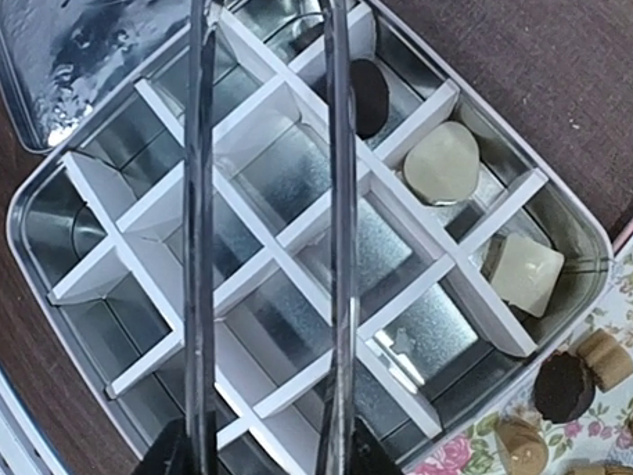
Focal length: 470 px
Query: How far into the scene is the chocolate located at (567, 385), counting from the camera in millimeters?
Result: 148
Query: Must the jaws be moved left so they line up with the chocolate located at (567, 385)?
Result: No.
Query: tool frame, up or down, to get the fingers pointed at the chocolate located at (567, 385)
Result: down
